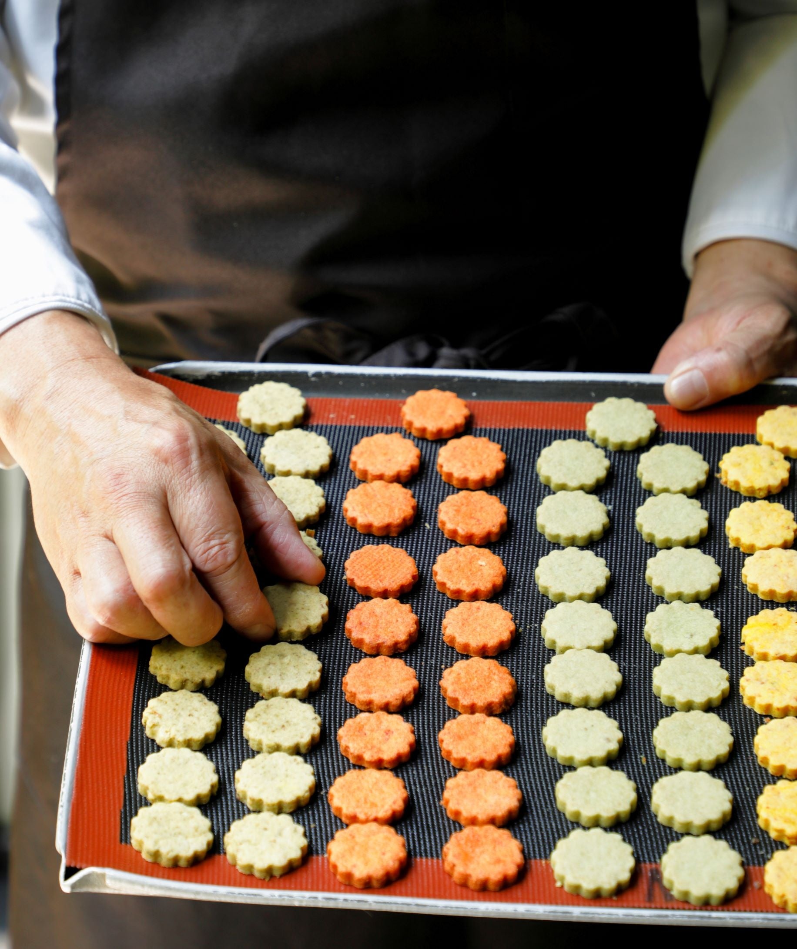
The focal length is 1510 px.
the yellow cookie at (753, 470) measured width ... 1.6 inches
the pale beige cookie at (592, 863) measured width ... 1.6 inches
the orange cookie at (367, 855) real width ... 1.5 inches
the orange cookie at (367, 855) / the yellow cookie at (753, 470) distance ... 13.2 inches
